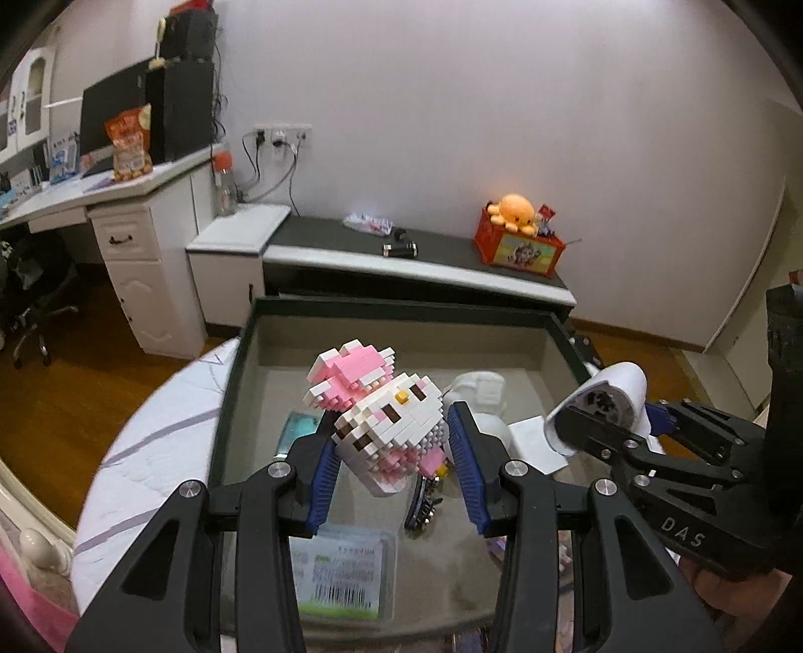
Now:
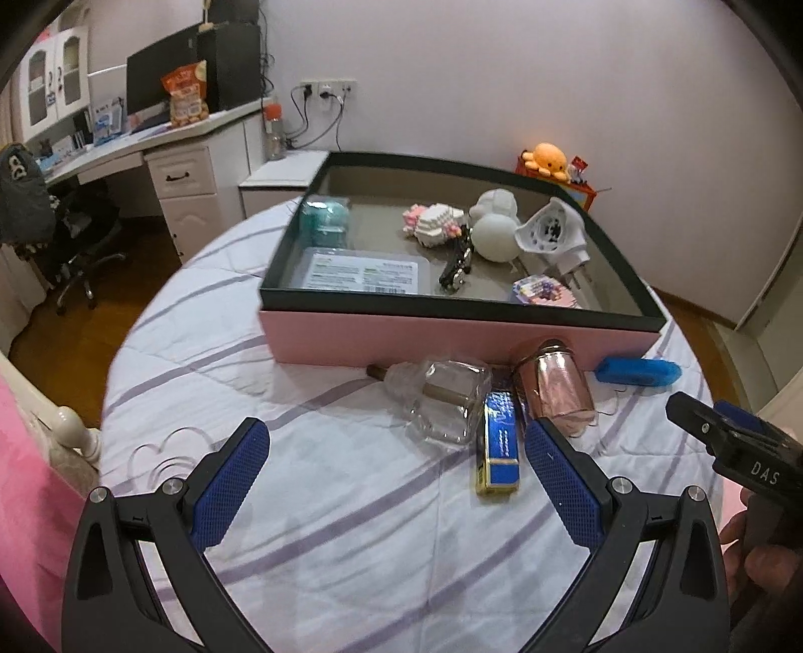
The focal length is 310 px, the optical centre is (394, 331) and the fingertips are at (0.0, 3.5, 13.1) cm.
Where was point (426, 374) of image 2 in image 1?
out of view
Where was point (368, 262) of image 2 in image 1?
[319, 545]
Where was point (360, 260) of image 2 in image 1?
[310, 542]
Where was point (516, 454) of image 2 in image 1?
out of view
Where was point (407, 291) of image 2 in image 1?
[367, 592]
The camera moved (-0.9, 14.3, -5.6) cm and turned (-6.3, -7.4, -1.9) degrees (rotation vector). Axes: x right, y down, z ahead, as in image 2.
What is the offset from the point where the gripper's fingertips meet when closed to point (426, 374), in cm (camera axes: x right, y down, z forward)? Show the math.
Same point in image 1: out of view, so can't triangulate
Estimated depth ≈ 17.3 cm
Right of the camera = (x - centre x) · depth / focal length = (426 - 394) · 17.3 / 310 = 1.8 cm
Down from the camera = (y - centre y) · depth / focal length = (374 - 331) · 17.3 / 310 = 2.4 cm
Offset = (right, down, depth) - fingertips = (1.8, 2.4, 17.3) - (0.0, 3.5, 13.1) = (1.8, -1.1, 4.2) cm
Would the fingertips close on that exact spot? no
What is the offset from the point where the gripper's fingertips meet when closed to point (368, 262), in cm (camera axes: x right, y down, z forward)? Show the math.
Same point in image 1: (319, 545)
Lens distortion: too large to triangulate
Estimated depth ≈ 20.2 cm
Right of the camera = (x - centre x) · depth / focal length = (368 - 394) · 20.2 / 310 = -1.7 cm
Down from the camera = (y - centre y) · depth / focal length = (262 - 331) · 20.2 / 310 = -4.5 cm
Offset = (right, down, depth) - fingertips = (-1.7, -4.5, 20.2) - (0.0, 3.5, 13.1) = (-1.7, -8.0, 7.1) cm
Would the fingertips close on that exact spot? no
